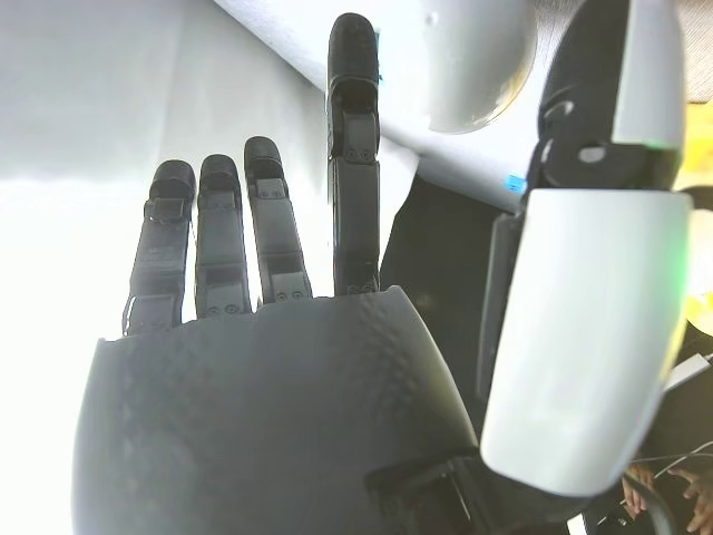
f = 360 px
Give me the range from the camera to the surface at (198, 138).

Approximately 0.296 m

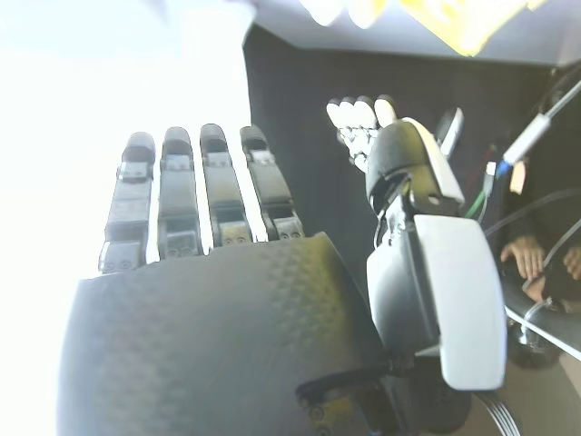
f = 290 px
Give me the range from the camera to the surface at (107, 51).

Approximately 0.342 m

